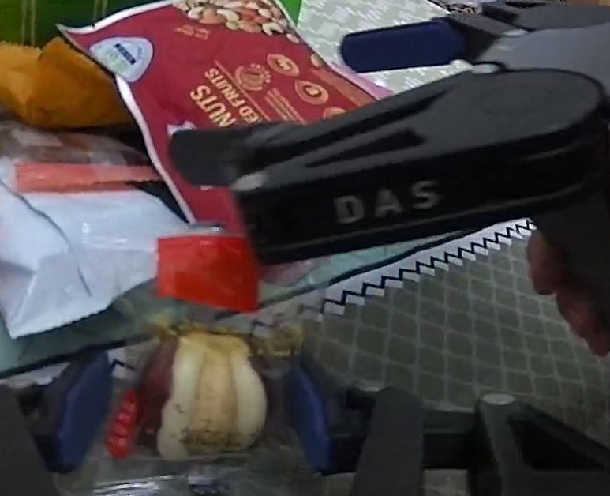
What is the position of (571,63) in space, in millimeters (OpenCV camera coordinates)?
(69, -45, 134)

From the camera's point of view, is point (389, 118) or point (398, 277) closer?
point (389, 118)

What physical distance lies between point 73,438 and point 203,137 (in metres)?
0.101

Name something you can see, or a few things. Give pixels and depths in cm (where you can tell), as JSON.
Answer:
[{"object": "white pouch", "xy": [50, 253], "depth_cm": 15.8}, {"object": "clear-wrapped pale pastry snack", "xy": [208, 396]}, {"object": "open green box", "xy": [50, 9], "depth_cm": 25.0}]

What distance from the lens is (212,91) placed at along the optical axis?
0.225 meters

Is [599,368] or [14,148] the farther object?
[599,368]

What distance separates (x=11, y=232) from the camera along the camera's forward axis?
15.7cm

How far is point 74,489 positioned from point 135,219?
90 millimetres

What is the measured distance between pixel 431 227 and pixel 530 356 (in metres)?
0.118

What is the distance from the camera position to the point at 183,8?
0.255 m

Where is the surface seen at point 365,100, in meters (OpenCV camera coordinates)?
(0.028, -0.064, 0.254)

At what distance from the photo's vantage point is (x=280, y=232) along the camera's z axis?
12.6 cm

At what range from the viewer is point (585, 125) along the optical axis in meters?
0.108

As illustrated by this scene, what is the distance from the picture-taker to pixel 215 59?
23.4 centimetres

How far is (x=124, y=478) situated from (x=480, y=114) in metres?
0.119

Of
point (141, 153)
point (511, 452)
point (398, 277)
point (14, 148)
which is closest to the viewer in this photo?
point (511, 452)

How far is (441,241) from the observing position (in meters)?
0.256

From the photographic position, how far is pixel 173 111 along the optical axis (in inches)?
8.61
